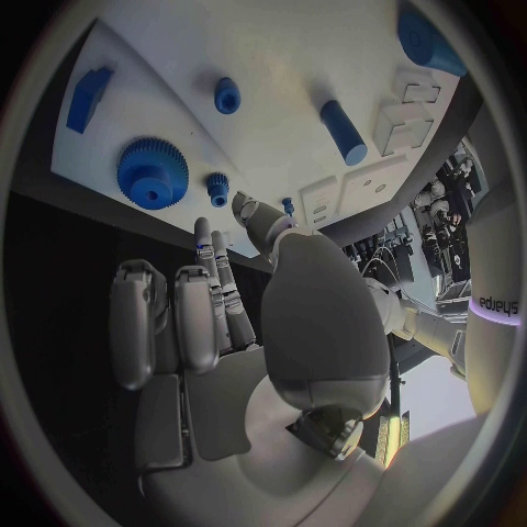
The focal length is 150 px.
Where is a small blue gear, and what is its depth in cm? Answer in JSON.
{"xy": [219, 187], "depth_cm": 12.3}
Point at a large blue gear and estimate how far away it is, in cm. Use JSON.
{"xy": [153, 171], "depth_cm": 8.3}
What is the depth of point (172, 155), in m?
0.086
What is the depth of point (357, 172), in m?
0.161
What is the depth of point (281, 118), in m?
0.081
